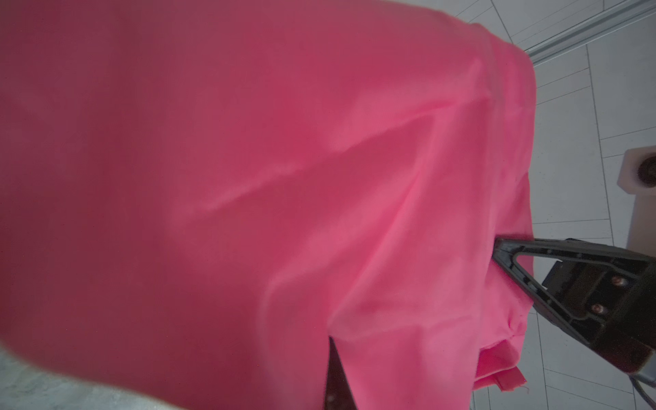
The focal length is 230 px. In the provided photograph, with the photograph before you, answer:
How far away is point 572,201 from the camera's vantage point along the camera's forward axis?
55.5 cm

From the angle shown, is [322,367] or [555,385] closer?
[322,367]

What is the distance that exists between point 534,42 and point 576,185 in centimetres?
33.4

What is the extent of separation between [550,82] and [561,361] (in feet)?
2.13

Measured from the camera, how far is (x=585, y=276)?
0.18m

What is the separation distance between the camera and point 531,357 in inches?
23.81

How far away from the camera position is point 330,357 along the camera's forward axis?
0.08 meters

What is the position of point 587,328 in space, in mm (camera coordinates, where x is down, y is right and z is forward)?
(79, 194, 166)

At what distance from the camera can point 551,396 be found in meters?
0.58

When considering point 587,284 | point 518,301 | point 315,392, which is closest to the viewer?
point 315,392

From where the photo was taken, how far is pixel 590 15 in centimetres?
48.4

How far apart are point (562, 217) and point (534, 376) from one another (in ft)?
1.30

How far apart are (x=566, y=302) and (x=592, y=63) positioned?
66.7 centimetres

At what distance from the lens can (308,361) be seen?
2.97 inches

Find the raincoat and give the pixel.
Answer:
(284, 178)

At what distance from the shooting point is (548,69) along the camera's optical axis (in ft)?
1.87

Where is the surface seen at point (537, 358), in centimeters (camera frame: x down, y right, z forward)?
(35.9, 56.6, 59.7)

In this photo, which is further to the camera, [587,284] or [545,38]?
[545,38]
